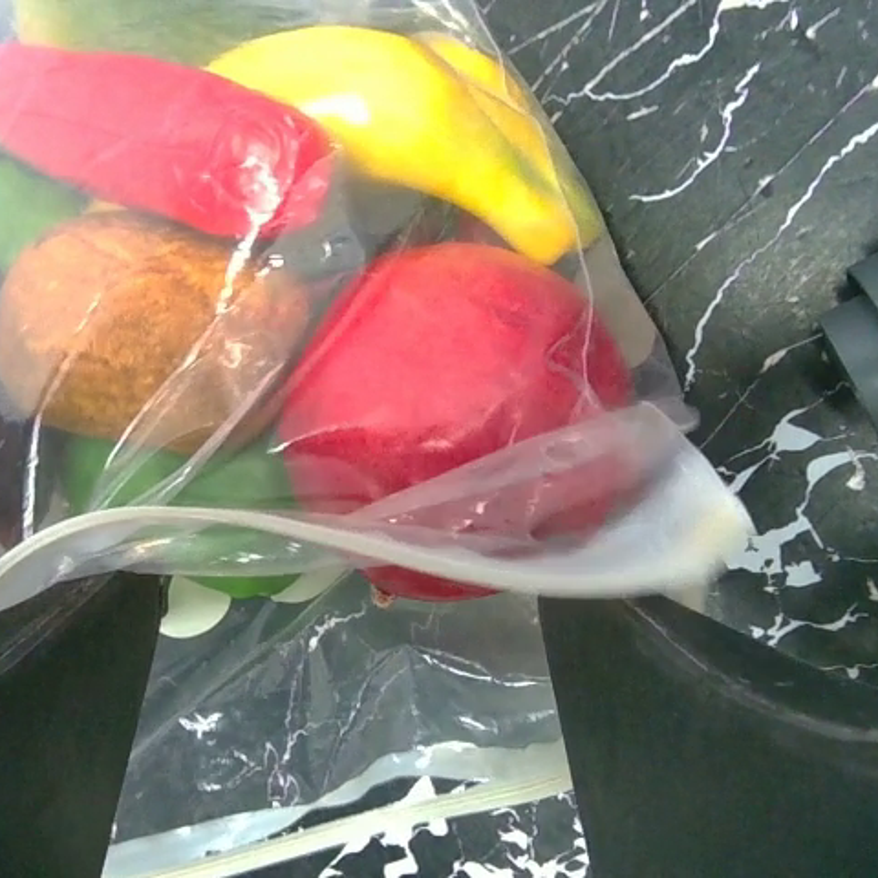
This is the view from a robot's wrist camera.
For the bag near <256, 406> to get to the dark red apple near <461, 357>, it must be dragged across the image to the right.
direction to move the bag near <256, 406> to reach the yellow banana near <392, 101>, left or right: right
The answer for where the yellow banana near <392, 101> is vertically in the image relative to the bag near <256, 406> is up.
